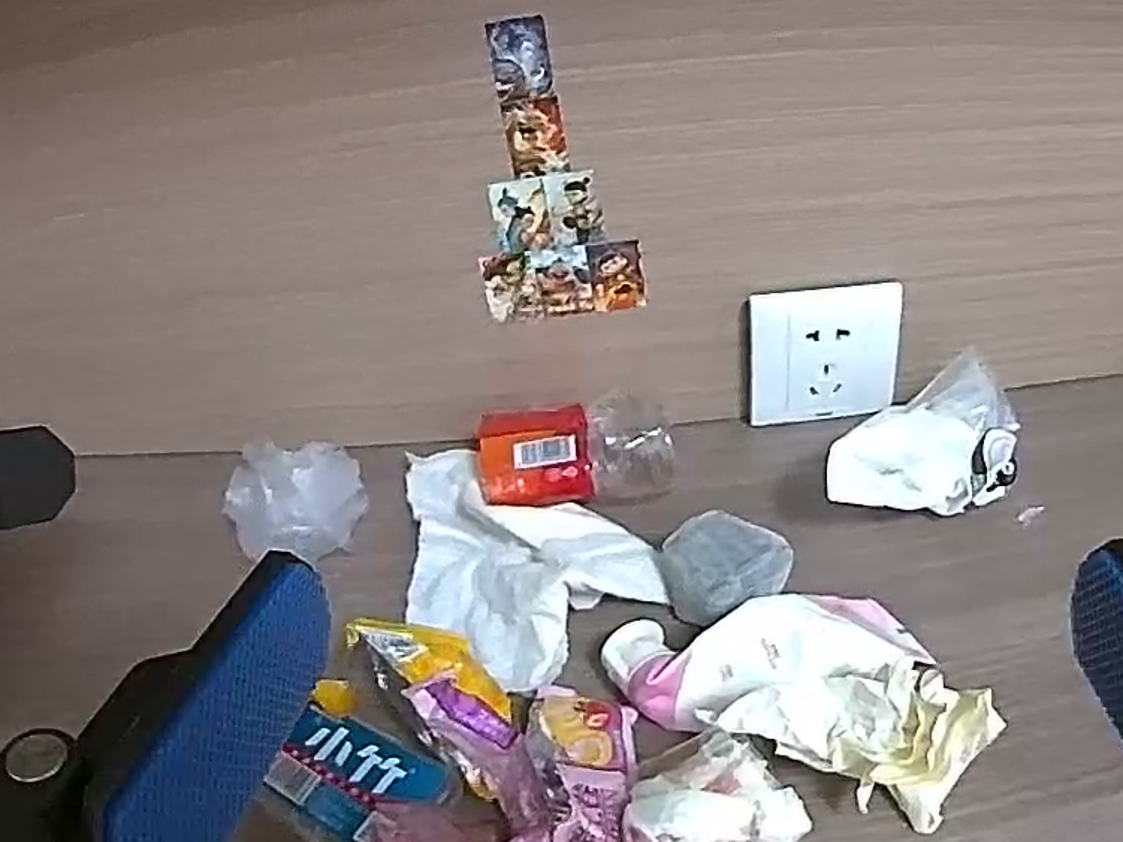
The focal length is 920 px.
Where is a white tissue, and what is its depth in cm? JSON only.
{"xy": [506, 575], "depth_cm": 41.0}
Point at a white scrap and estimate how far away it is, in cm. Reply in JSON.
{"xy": [918, 461], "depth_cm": 44.2}
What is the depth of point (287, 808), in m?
0.296
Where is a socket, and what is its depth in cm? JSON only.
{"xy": [824, 352], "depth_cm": 51.0}
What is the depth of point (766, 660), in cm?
35.5
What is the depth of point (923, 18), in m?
0.428
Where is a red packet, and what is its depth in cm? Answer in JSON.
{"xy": [537, 453], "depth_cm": 45.0}
